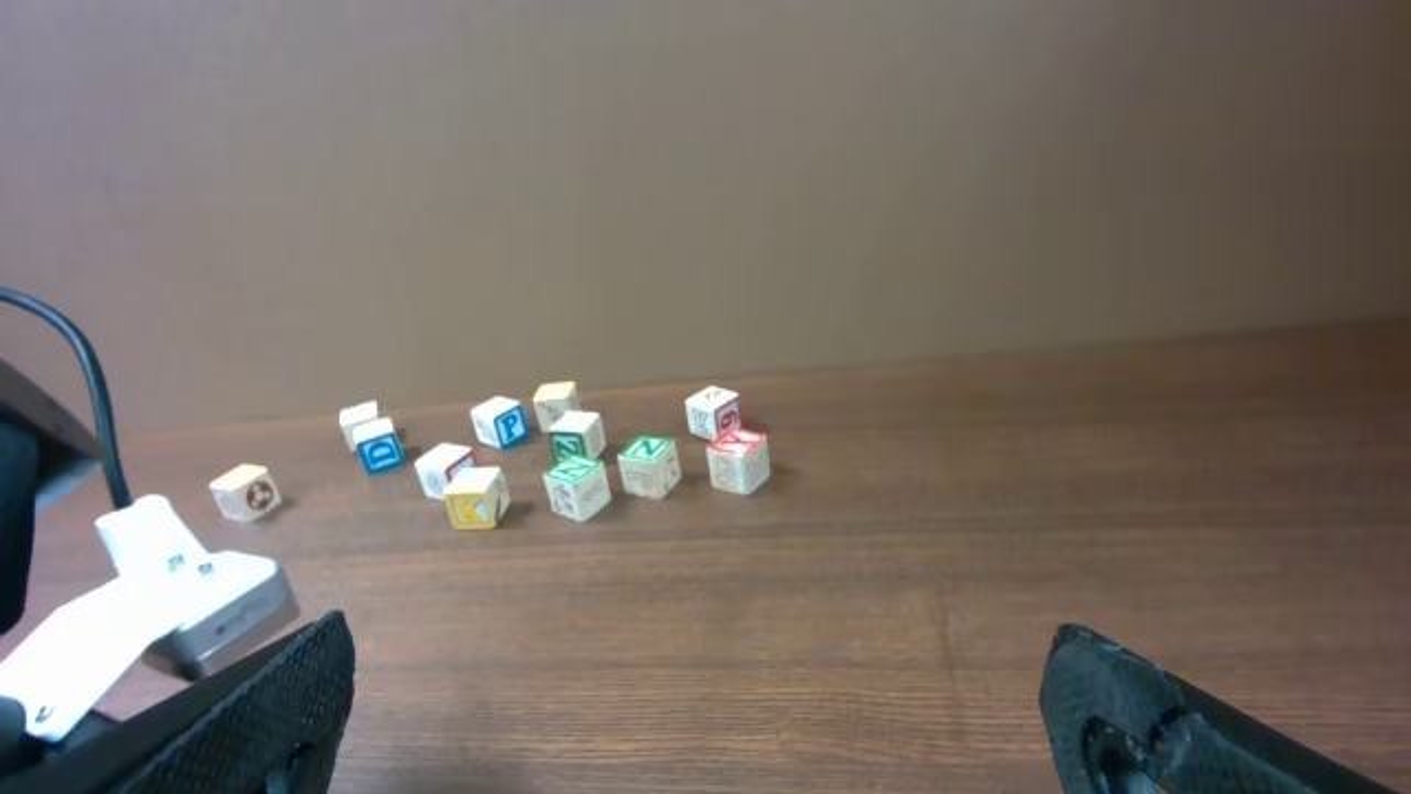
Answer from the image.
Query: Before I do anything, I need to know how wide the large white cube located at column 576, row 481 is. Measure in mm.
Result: Approximately 38 mm
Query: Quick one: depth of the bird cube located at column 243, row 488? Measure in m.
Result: Approximately 0.52 m
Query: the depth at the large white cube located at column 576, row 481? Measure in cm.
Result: Approximately 46 cm
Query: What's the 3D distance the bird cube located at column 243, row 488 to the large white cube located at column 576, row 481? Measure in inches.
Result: Approximately 10 in
